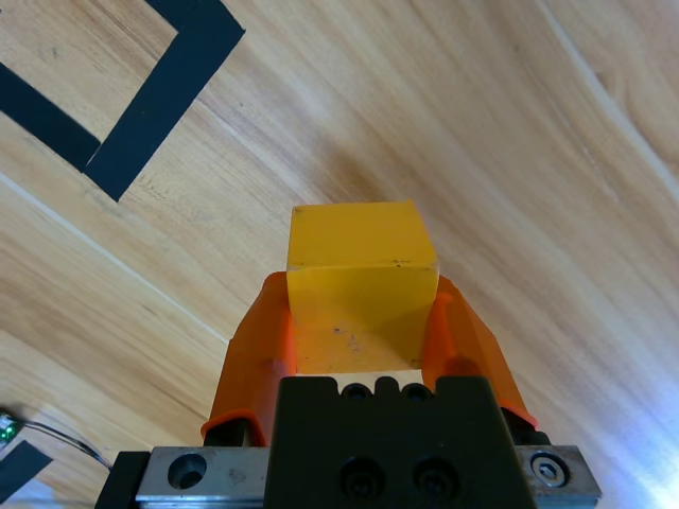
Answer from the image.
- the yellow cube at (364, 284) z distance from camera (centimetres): 11.7
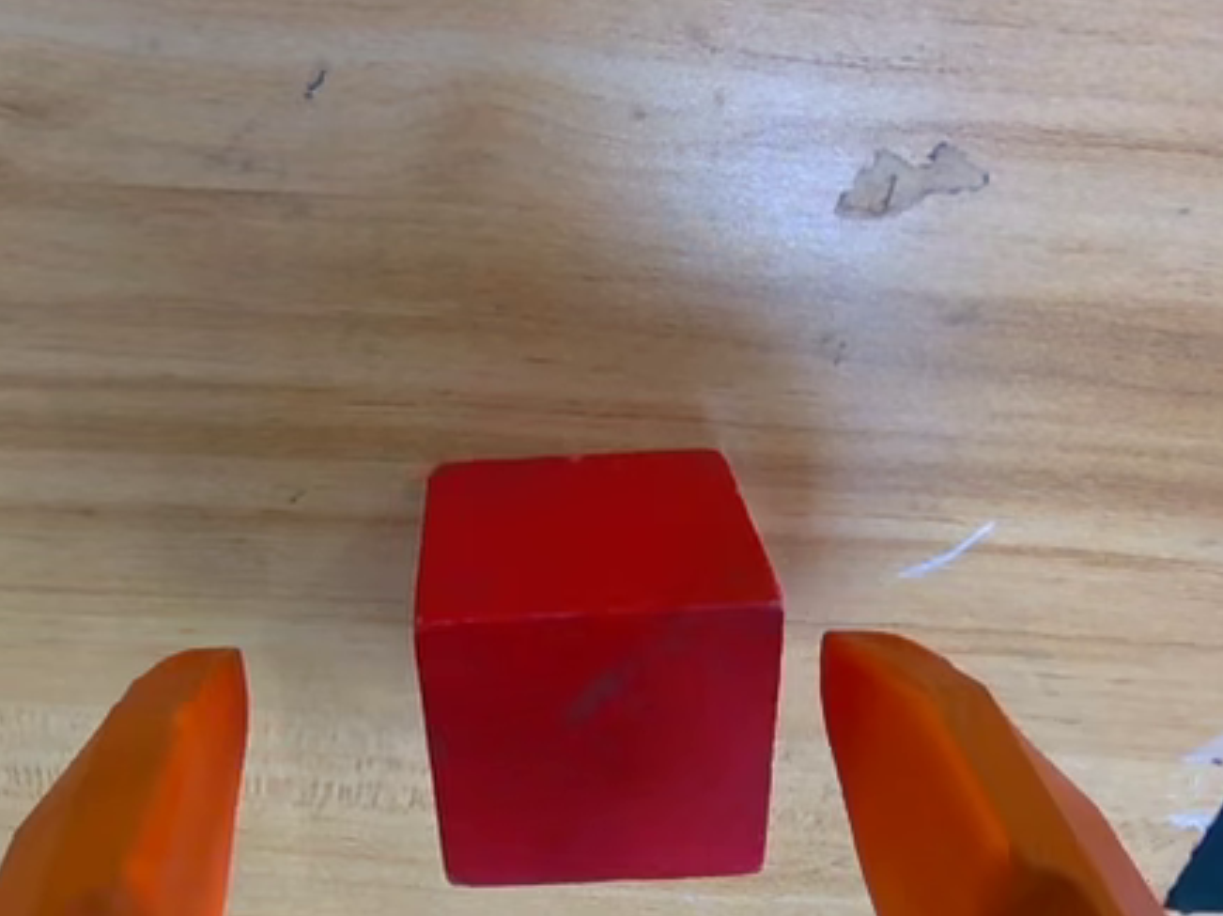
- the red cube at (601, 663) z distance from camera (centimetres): 12.1
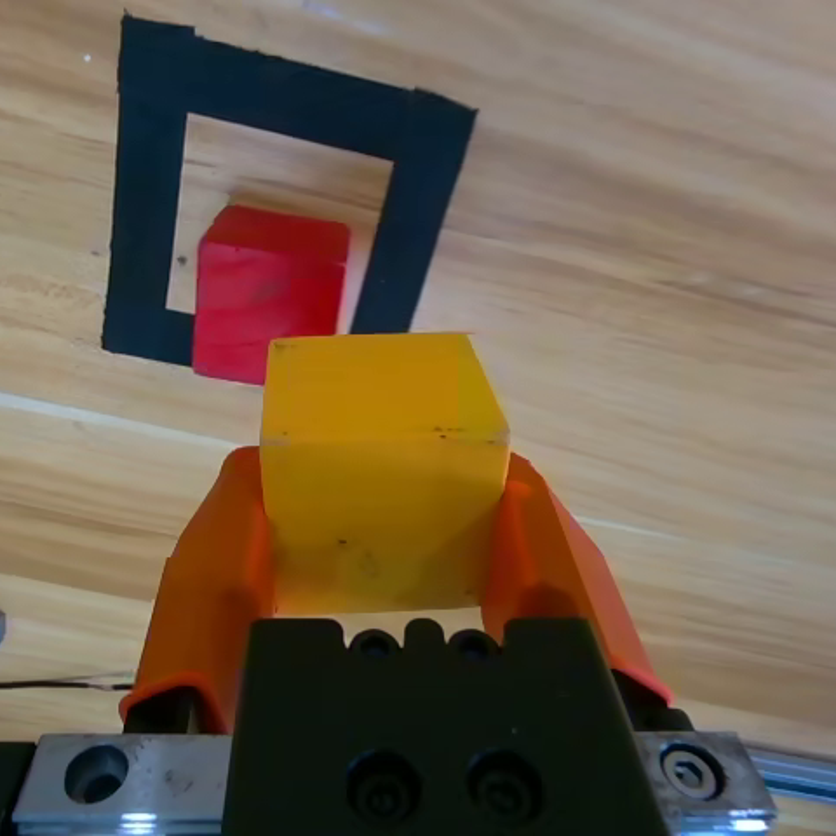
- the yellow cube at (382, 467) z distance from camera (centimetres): 11.7
